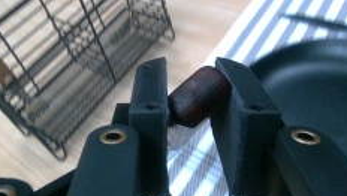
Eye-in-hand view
Quick one: depth of the round brown wooden handle near (198, 96) (cm)? Round it. -> 9 cm.
Which is closer: the surface at (225, 135), the surface at (89, 29)? -> The surface at (225, 135).
distance from camera to the surface at (272, 29) (cm)? Round it. -> 40 cm.
Which of these is closer to the viewer: the surface at (148, 36) or the surface at (259, 121)? -> The surface at (259, 121).
Could you check if the surface at (159, 51) is closer to the camera than 20 cm? -> Nope.
Compute the depth of the surface at (207, 2) in camera coordinates. Use cm. Round it. -> 45 cm.
I'd like to know the distance between the surface at (225, 135) and the surface at (159, 51). Use cm. Round it. -> 33 cm.
